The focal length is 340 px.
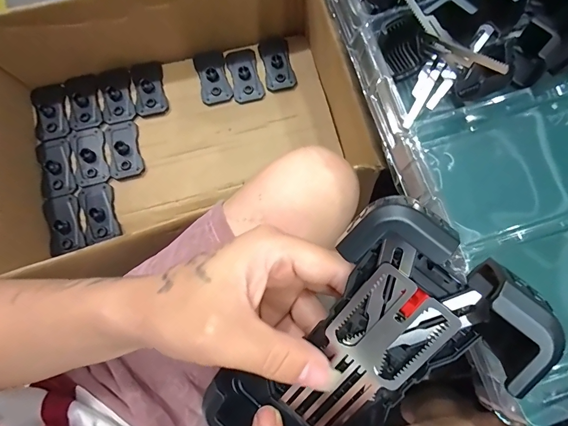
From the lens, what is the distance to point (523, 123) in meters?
0.316

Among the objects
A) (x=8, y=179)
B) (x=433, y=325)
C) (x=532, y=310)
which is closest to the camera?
(x=532, y=310)

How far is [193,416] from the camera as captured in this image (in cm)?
36.1

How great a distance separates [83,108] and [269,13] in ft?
1.322

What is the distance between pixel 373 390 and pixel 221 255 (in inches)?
3.87

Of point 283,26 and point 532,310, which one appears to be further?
point 283,26

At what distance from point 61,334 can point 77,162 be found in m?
0.553

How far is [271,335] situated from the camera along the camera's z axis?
6.15 inches

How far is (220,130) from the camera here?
26.79 inches

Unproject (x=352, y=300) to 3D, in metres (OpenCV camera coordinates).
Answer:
(0.033, 0.041, 0.161)

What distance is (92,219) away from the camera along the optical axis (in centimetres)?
63.8

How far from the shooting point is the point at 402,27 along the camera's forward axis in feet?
0.857

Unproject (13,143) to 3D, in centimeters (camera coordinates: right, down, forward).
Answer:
(-56.1, -14.4, 75.8)

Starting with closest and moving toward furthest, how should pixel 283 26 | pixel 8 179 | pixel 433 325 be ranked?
pixel 433 325
pixel 283 26
pixel 8 179

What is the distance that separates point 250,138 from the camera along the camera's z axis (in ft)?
2.261

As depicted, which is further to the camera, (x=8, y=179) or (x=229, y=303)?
(x=8, y=179)

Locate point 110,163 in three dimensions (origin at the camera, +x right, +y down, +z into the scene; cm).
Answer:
(-32.2, -9.3, 66.8)

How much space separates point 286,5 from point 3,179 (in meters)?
0.706

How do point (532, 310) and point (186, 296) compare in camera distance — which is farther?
point (186, 296)

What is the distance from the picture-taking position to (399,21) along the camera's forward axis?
258mm

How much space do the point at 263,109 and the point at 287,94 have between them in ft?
0.188

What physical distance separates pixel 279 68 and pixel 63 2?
1.174 feet

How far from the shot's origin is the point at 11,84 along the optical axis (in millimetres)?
674
